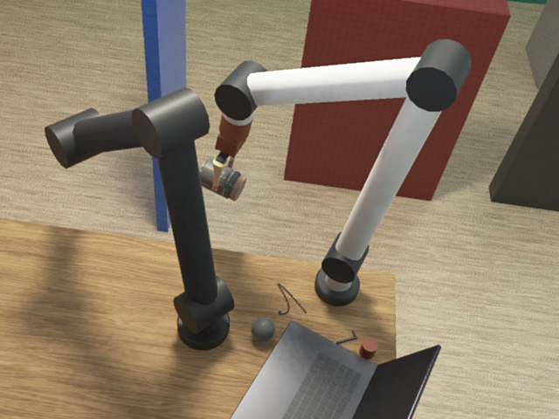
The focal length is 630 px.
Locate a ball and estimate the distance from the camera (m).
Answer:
(263, 329), 1.472 m

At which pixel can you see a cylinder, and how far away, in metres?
[368, 348], 1.483 metres

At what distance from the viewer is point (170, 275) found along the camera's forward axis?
5.269 feet

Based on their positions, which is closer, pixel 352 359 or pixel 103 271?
pixel 352 359

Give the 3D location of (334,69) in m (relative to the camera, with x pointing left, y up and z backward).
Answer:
(-0.102, 0.259, -1.166)

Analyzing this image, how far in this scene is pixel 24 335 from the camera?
145.8 centimetres

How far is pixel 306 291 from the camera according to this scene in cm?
161.6

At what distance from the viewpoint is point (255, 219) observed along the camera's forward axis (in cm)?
298.1

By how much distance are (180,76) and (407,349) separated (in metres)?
1.470

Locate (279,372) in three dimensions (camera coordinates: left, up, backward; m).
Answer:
(-0.001, -0.374, -1.451)

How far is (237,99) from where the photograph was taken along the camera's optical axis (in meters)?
1.275

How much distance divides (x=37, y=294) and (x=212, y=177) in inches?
20.12

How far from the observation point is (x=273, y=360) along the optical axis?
146.8 centimetres

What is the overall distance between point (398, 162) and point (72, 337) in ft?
2.779

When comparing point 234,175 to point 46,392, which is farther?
point 234,175

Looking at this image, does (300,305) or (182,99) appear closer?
(182,99)

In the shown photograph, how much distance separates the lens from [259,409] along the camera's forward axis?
1388 millimetres

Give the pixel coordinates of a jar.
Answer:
(226, 181)

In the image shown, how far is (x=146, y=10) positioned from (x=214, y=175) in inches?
32.66

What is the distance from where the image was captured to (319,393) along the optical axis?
142.8 centimetres
